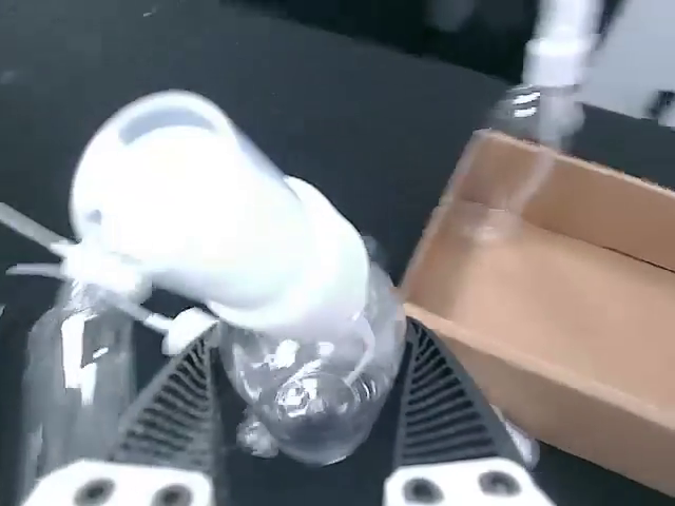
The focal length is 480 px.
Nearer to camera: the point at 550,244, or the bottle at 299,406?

the bottle at 299,406

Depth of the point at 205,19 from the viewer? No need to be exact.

0.42 m

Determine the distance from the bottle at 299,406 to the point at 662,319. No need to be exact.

0.24 m

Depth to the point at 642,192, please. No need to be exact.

0.27 m

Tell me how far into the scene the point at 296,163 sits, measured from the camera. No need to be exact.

0.32 m

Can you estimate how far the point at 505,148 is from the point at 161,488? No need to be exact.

0.25 m

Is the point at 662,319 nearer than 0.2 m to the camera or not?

no

